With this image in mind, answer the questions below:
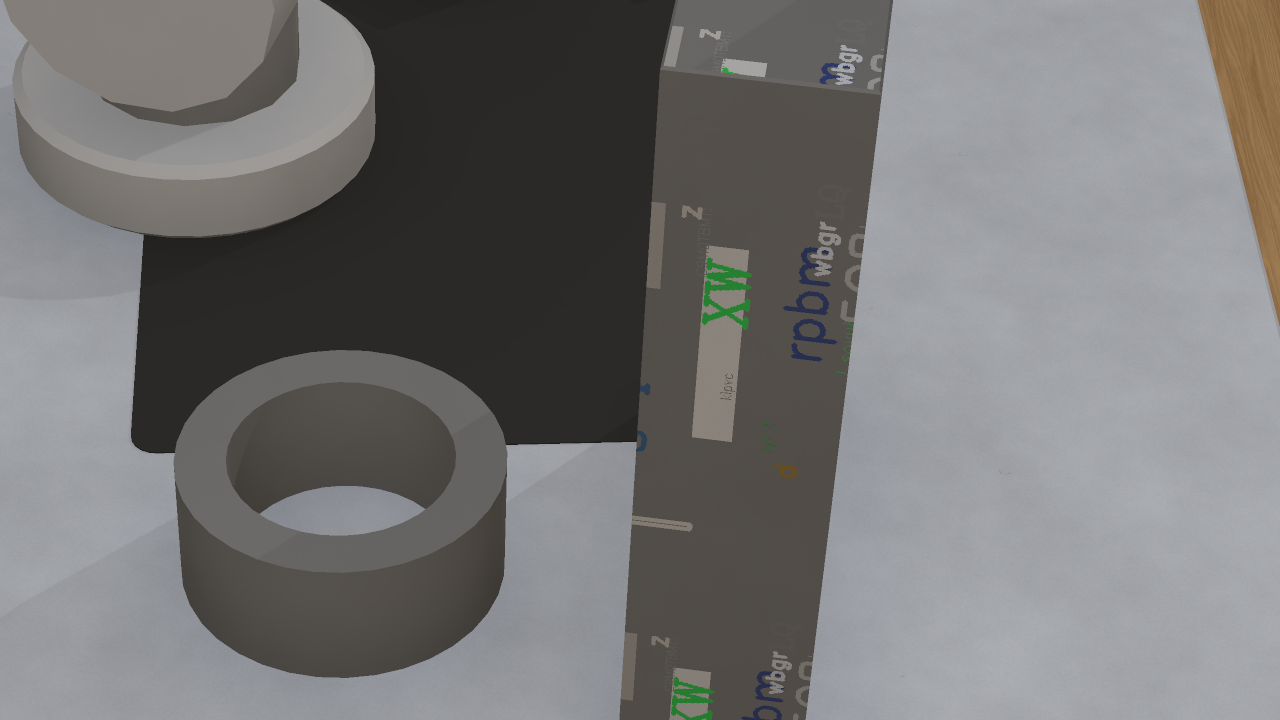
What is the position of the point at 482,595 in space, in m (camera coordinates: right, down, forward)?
(-0.052, 0.078, 0.979)

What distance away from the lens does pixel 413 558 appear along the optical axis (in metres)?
0.939

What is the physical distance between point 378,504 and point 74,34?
219 millimetres

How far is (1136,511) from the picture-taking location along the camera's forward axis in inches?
41.07

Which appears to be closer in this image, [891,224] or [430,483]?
[430,483]

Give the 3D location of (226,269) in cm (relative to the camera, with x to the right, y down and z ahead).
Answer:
(-15.8, -3.5, 112.3)

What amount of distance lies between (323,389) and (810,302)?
26.5cm

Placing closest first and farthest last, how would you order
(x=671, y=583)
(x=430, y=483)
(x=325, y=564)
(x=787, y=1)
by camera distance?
(x=787, y=1) < (x=671, y=583) < (x=325, y=564) < (x=430, y=483)

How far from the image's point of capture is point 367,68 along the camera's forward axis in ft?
3.842

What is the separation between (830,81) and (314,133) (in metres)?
0.425

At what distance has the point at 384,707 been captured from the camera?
3.130ft

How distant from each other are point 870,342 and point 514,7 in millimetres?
260

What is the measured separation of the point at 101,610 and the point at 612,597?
171mm

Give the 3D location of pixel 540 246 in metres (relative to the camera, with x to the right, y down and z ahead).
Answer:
(-0.039, -0.044, 1.143)

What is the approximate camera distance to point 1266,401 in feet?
3.586

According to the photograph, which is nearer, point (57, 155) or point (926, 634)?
point (926, 634)

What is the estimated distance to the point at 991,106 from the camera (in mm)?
1231

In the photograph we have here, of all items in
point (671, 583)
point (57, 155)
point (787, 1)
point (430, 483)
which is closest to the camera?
point (787, 1)

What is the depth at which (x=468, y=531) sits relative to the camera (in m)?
0.950

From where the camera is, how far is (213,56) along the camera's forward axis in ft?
3.563

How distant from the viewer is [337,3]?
1.266 metres

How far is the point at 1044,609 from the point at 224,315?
32.6cm
